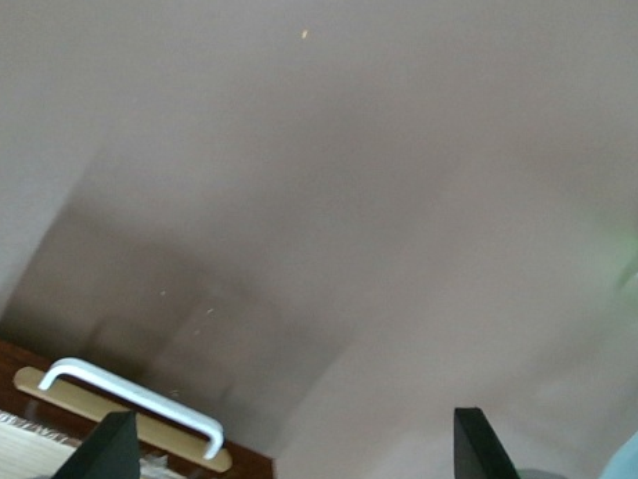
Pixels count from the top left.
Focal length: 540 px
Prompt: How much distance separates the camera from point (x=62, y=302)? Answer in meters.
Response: 0.580

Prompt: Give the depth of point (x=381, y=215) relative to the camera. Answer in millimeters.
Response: 580

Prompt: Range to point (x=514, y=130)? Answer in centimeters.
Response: 55.7

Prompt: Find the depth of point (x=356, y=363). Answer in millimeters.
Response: 658

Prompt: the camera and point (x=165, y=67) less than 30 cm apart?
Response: No

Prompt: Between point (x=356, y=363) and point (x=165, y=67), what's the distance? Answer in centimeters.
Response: 39.9

